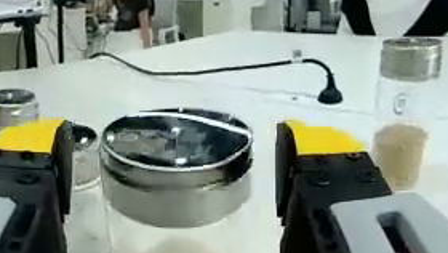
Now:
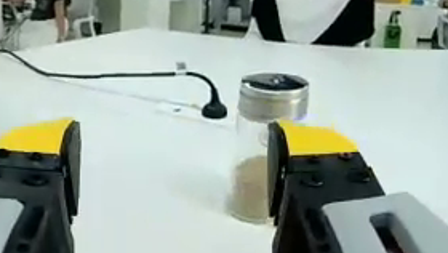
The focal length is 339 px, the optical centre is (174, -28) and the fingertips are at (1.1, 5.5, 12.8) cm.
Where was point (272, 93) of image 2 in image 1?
[414, 48]
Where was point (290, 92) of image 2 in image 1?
[428, 49]
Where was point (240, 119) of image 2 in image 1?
[384, 83]
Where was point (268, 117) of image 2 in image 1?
[410, 76]
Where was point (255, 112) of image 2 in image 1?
[401, 69]
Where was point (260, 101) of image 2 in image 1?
[405, 56]
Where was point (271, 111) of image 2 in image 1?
[413, 68]
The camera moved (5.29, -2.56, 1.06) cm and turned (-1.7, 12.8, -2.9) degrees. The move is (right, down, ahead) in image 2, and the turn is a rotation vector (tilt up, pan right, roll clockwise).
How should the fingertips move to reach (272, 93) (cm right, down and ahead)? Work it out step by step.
Match in image 1: (414, 48)
Lens distortion: too large to triangulate
Depth ≈ 21.6 cm
Right of the camera ≈ 6.8 cm
Down from the camera ≈ 8.4 cm
From the fingertips = (right, down, depth) − fingertips = (6.8, 8.4, 21.6) − (1.1, 5.5, 12.8) = (5.7, 2.9, 8.8) cm
Is that point where the fingertips would close? no
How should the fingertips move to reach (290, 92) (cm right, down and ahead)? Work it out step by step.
Match in image 1: (428, 49)
Lens distortion: too large to triangulate
Depth ≈ 21.4 cm
Right of the camera ≈ 8.0 cm
Down from the camera ≈ 8.3 cm
From the fingertips = (right, down, depth) − fingertips = (8.0, 8.3, 21.4) − (1.1, 5.5, 12.8) = (6.9, 2.8, 8.6) cm
Is that point where the fingertips would close? no
